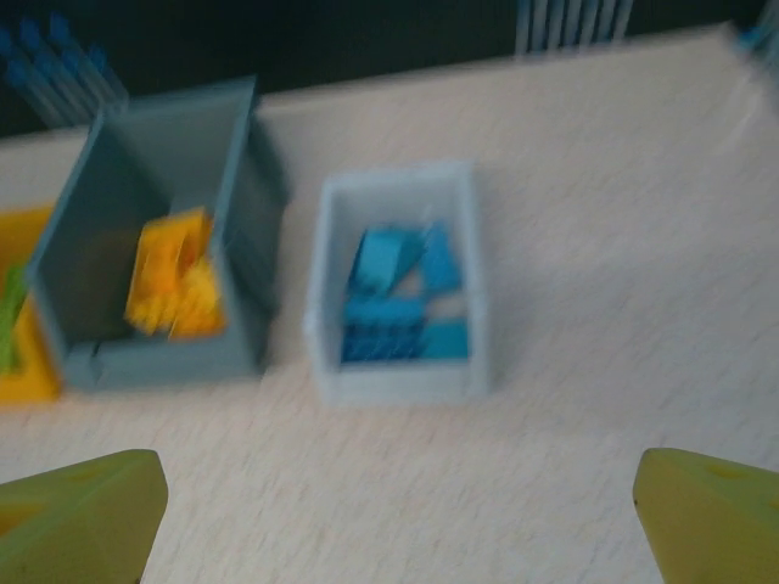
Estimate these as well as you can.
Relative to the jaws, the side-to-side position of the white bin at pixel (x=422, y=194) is 23 mm right.
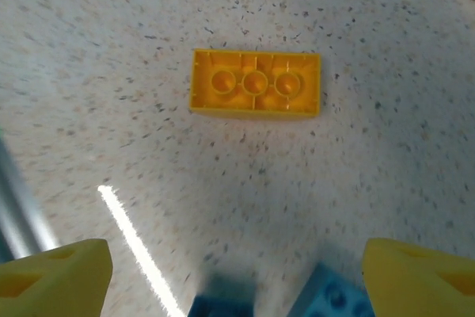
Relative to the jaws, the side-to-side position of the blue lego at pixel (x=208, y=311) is 13 mm left.
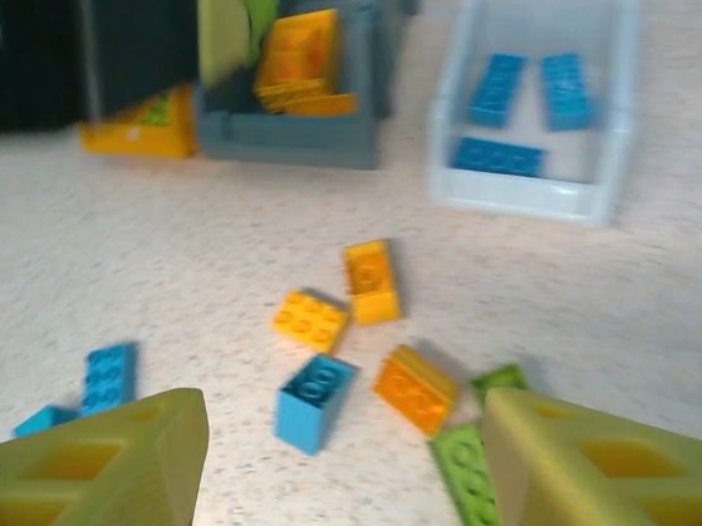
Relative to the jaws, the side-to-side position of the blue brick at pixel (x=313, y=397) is 16 mm left.
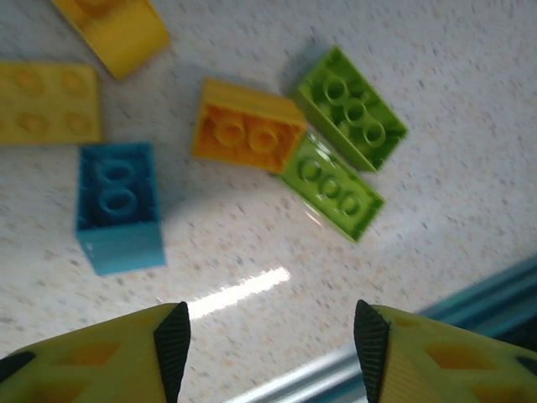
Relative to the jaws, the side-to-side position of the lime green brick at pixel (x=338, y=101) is 33 mm right.
